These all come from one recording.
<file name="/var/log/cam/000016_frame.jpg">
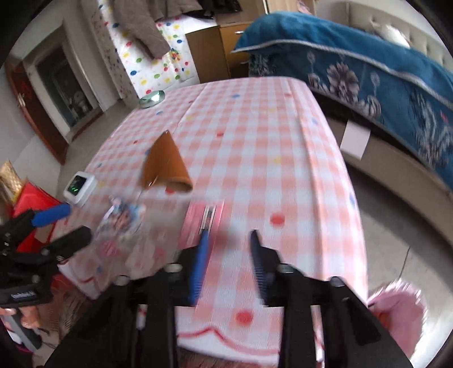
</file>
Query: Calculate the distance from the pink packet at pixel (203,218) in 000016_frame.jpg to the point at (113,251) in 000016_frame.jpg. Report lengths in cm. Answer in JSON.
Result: {"answer_cm": 10.9}
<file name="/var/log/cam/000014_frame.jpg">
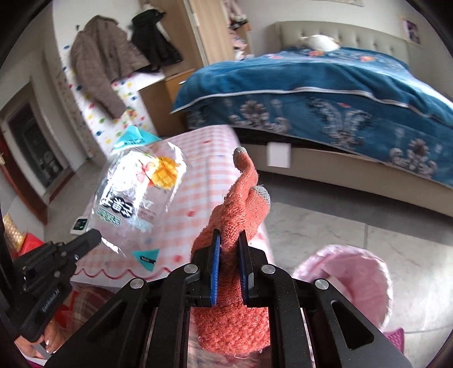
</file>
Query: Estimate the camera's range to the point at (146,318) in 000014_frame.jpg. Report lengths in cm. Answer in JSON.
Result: {"answer_cm": 5.3}
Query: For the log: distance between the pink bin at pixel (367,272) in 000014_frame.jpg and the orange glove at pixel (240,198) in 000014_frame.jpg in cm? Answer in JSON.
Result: {"answer_cm": 40.6}
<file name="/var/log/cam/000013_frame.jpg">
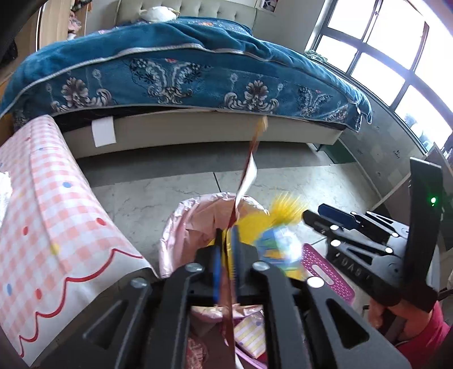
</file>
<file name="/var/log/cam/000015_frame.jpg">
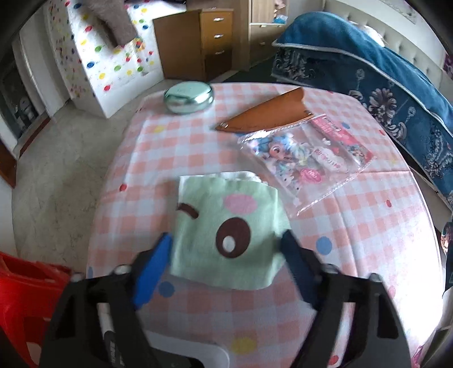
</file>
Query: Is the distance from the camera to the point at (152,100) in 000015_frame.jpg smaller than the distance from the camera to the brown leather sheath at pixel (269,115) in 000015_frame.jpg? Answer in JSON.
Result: {"answer": false}
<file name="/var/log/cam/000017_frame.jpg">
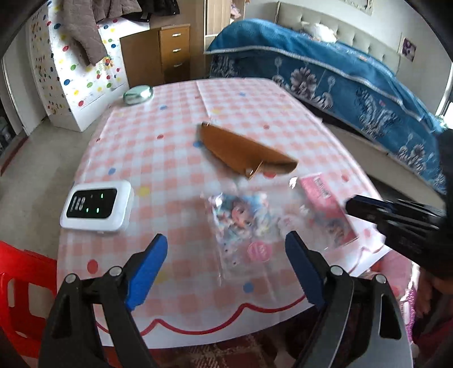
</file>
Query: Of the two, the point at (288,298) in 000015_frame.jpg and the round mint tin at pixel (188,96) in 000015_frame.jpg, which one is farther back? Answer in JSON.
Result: {"answer": "round mint tin at pixel (188,96) in 000015_frame.jpg"}
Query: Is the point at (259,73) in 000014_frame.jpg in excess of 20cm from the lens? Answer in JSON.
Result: {"answer": true}
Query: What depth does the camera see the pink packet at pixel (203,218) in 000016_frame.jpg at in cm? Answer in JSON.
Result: {"answer_cm": 15.6}
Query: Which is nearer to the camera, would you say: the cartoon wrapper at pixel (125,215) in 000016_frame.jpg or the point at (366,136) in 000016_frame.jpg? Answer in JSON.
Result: {"answer": "cartoon wrapper at pixel (125,215) in 000016_frame.jpg"}
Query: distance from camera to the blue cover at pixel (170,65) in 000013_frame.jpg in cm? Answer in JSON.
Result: {"answer_cm": 36.9}
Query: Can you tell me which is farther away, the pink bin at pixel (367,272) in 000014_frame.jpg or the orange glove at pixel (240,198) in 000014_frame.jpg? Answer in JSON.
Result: {"answer": "pink bin"}
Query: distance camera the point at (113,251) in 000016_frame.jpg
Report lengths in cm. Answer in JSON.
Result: {"answer_cm": 15.0}
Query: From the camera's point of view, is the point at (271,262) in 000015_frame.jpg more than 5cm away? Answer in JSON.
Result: {"answer": true}
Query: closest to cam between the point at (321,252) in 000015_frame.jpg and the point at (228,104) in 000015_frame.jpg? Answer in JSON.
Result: {"answer": "point at (321,252) in 000015_frame.jpg"}
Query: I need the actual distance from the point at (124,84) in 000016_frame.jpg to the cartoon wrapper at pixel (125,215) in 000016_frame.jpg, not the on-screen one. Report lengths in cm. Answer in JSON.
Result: {"answer_cm": 165.2}
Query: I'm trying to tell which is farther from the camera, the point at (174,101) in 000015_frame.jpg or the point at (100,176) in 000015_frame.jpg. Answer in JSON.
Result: {"answer": "point at (100,176) in 000015_frame.jpg"}
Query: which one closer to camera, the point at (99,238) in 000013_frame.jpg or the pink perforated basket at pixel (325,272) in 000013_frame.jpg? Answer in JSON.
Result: {"answer": "point at (99,238) in 000013_frame.jpg"}
